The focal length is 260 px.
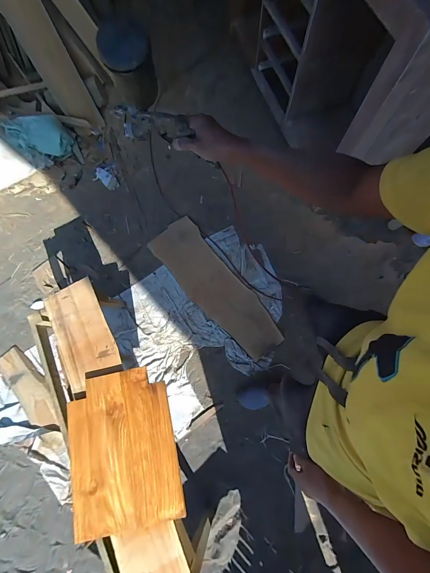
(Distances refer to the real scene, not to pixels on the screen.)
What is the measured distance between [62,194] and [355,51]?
1767mm

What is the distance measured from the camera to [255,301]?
1442mm

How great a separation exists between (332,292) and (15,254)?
6.312 feet

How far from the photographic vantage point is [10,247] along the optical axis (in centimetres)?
160.9

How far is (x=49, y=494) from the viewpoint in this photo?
1.231 meters

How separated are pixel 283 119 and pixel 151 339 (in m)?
1.454

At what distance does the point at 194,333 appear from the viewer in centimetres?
140.9

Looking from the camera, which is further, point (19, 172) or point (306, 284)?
point (19, 172)

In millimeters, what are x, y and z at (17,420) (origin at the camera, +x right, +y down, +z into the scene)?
(-1020, 695, 1321)

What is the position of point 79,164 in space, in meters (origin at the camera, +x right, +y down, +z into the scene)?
(-0.930, -0.844, 1.757)

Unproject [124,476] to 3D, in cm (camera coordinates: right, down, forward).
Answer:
(-29.9, 63.1, 84.8)

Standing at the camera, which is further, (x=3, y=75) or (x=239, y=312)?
(x=3, y=75)

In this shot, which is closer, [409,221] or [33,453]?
[409,221]

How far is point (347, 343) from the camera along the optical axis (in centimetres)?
57.8

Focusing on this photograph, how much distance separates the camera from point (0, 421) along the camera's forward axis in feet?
4.319

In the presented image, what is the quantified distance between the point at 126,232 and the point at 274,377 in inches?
47.76

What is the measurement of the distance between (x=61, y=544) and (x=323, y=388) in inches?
58.34

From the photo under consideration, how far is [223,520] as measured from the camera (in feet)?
3.845

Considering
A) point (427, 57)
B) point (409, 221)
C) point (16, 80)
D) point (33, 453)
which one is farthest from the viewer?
point (16, 80)

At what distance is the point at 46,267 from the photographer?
1.537 m

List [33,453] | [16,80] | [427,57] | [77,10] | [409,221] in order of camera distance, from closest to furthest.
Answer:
[409,221], [427,57], [33,453], [77,10], [16,80]

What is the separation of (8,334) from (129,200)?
1078 mm

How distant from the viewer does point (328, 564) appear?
3.612 ft
